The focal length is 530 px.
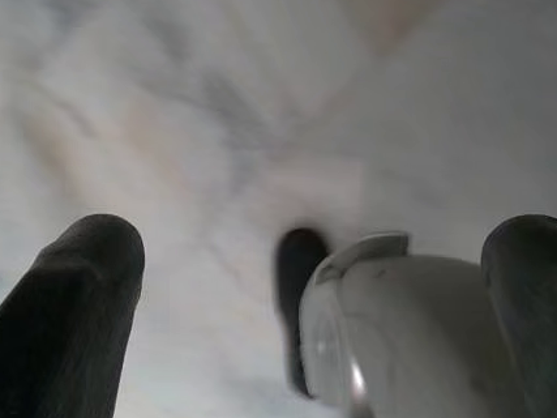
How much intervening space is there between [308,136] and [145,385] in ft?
1.17

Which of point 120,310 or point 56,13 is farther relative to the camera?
point 56,13

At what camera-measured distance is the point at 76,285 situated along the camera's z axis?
0.07 meters

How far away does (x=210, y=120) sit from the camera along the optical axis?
2.032ft

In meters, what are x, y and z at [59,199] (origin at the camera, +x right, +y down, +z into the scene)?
(-0.260, -0.012, 0.626)

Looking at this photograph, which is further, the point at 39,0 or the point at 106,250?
the point at 39,0

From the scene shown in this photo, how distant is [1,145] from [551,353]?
670 mm

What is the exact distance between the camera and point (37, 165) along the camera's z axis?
0.63 metres

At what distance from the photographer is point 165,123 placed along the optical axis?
0.62 m

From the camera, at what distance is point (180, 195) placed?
0.62m

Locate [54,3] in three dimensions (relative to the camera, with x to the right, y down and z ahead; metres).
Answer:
(-0.264, -0.243, 0.621)

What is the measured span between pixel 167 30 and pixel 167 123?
0.354 ft

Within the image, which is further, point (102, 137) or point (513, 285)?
point (102, 137)

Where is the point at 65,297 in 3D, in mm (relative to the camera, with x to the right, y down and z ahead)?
(-29, 12, 71)

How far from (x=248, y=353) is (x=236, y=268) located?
102 mm

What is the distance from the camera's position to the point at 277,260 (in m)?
0.62

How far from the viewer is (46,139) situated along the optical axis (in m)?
0.62

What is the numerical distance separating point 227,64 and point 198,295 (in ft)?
0.90

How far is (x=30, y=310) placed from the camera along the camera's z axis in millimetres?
68

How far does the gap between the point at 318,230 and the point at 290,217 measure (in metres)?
0.04

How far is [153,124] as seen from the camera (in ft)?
2.04
